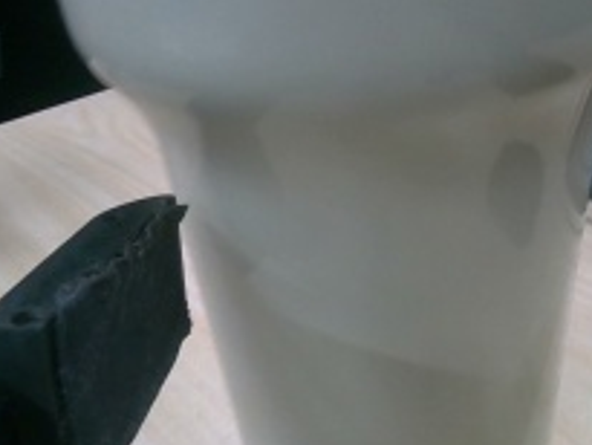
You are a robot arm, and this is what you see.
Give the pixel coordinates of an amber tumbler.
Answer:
There isn't an amber tumbler in this view.
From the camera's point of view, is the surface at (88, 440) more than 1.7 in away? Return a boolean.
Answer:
True
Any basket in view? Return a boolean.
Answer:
False
